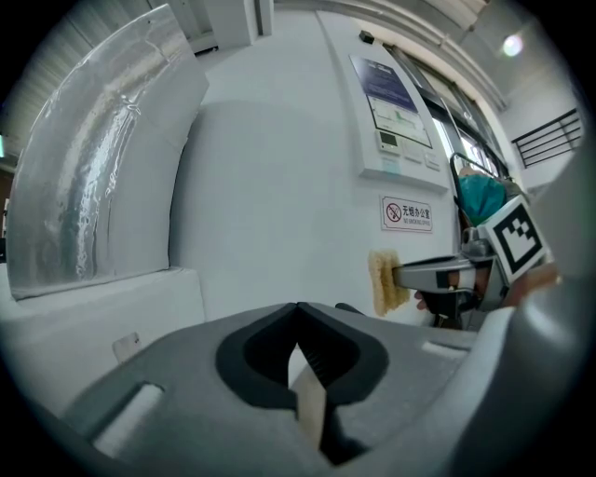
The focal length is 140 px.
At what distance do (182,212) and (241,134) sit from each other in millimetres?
322

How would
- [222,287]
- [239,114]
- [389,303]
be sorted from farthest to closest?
[239,114]
[222,287]
[389,303]

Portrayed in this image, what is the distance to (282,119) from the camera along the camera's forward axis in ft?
1.353

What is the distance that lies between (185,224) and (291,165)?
373mm

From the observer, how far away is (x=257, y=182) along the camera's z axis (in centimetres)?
39.3

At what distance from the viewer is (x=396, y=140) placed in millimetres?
387

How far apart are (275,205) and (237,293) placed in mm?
277

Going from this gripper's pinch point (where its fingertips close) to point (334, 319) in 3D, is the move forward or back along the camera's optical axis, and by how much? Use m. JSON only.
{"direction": "back", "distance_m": 0.035}

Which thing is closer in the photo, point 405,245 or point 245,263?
point 245,263

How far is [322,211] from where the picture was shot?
403 mm

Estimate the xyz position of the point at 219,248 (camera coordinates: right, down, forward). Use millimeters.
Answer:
(-223, 34, 372)

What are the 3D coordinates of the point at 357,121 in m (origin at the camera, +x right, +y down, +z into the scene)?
(0.212, -0.407, 0.395)

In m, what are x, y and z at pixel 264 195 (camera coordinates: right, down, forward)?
(-0.096, -0.119, 0.392)

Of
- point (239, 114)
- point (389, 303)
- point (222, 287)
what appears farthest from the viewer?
point (239, 114)

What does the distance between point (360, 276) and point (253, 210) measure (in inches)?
14.69

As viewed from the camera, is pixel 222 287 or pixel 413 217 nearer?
pixel 222 287

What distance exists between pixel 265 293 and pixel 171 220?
0.378 meters

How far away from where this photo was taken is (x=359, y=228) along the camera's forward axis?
0.409 metres

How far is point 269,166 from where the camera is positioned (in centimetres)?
39.9

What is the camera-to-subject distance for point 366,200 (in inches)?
16.42

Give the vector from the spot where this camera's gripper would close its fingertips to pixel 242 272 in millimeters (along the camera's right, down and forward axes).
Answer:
(-161, 48, 264)

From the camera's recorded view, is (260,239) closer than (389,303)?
No

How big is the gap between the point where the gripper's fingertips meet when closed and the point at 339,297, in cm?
33.0

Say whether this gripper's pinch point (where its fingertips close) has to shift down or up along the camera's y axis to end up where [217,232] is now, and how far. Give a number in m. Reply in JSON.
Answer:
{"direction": "up", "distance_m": 0.065}

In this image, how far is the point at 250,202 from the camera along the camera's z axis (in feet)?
1.273

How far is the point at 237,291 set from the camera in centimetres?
36.9

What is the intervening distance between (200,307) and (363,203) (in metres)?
0.588
